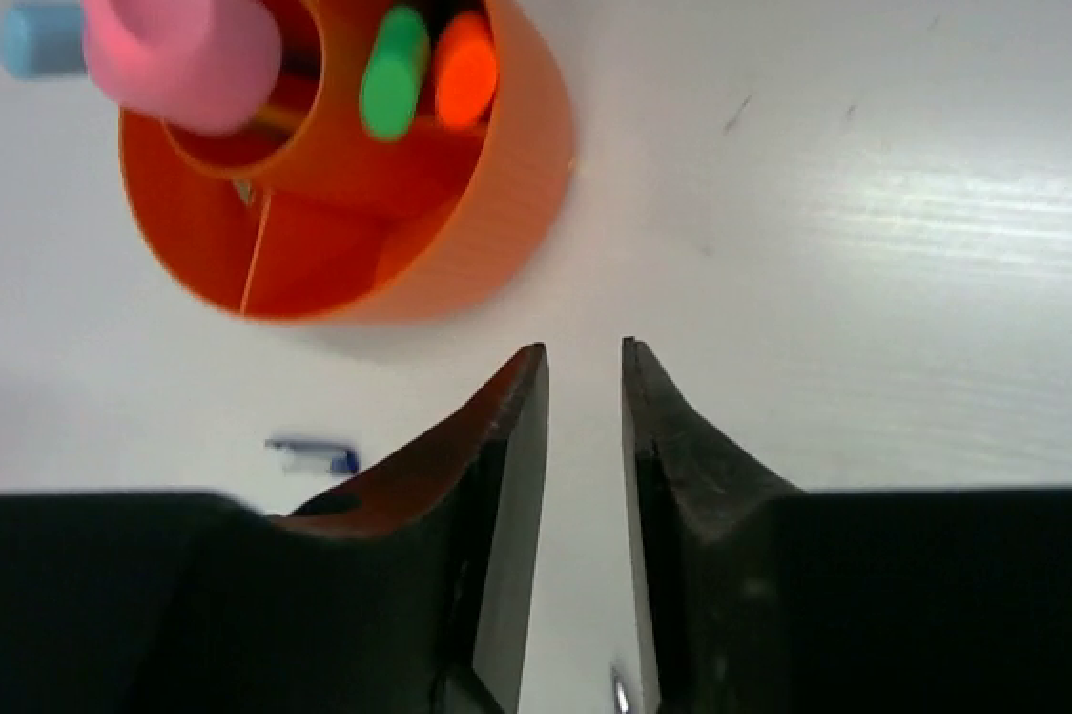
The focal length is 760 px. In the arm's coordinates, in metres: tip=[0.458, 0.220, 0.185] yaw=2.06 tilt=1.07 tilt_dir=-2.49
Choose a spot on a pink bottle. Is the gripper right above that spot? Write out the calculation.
Pink bottle: pixel (184, 50)
Spot straight below the gripper: (714, 374)
Error right in the image ≈ -0.108 m
Error up in the image ≈ 0.081 m
Image right, in the arm's axes = (cos(yaw), sin(yaw)) = (cos(2.06), sin(2.06)) = (-0.470, 0.883)
Image up, in the arm's axes = (-sin(yaw), cos(yaw)) = (-0.883, -0.470)
Move = error right · image right + error up · image up = -0.108 · (-0.470, 0.883) + 0.081 · (-0.883, -0.470) = (-0.021, -0.133) m
New position = tip + move = (0.458, 0.220) + (-0.021, -0.133) = (0.437, 0.087) m
Length of the move = √((-0.021)² + (-0.133)²) = 0.135 m
Lined up (within 0.02 m)? 0.135 ≥ 0.02, so no
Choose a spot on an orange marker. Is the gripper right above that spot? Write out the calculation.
Orange marker: pixel (464, 56)
Spot straight below the gripper: (714, 374)
Error right in the image ≈ -0.057 m
Error up in the image ≈ 0.096 m
Image right, in the arm's axes = (cos(yaw), sin(yaw)) = (cos(2.06), sin(2.06)) = (-0.470, 0.883)
Image up, in the arm's axes = (-sin(yaw), cos(yaw)) = (-0.883, -0.470)
Move = error right · image right + error up · image up = -0.057 · (-0.470, 0.883) + 0.096 · (-0.883, -0.470) = (-0.058, -0.095) m
New position = tip + move = (0.458, 0.220) + (-0.058, -0.095) = (0.400, 0.125) m
Length of the move = √((-0.058)² + (-0.095)²) = 0.111 m
Lined up (within 0.02 m)? 0.111 ≥ 0.02, so no
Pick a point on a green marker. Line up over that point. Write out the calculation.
Green marker: pixel (391, 83)
Spot straight below the gripper: (714, 374)
Error right in the image ≈ -0.069 m
Error up in the image ≈ 0.081 m
Image right, in the arm's axes = (cos(yaw), sin(yaw)) = (cos(2.06), sin(2.06)) = (-0.470, 0.883)
Image up, in the arm's axes = (-sin(yaw), cos(yaw)) = (-0.883, -0.470)
Move = error right · image right + error up · image up = -0.069 · (-0.470, 0.883) + 0.081 · (-0.883, -0.470) = (-0.039, -0.099) m
New position = tip + move = (0.458, 0.220) + (-0.039, -0.099) = (0.419, 0.121) m
Length of the move = √((-0.039)² + (-0.099)²) = 0.106 m
Lined up already (within 0.02 m)? 0.106 ≥ 0.02, so no
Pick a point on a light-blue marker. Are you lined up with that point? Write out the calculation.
Light-blue marker: pixel (41, 31)
Spot straight below the gripper: (714, 374)
Error right in the image ≈ -0.164 m
Error up in the image ≈ 0.098 m
Image right, in the arm's axes = (cos(yaw), sin(yaw)) = (cos(2.06), sin(2.06)) = (-0.470, 0.883)
Image up, in the arm's axes = (-sin(yaw), cos(yaw)) = (-0.883, -0.470)
Move = error right · image right + error up · image up = -0.164 · (-0.470, 0.883) + 0.098 · (-0.883, -0.470) = (-0.009, -0.191) m
New position = tip + move = (0.458, 0.220) + (-0.009, -0.191) = (0.449, 0.029) m
Length of the move = √((-0.009)² + (-0.191)²) = 0.191 m
Lined up (within 0.02 m)? 0.191 ≥ 0.02, so no
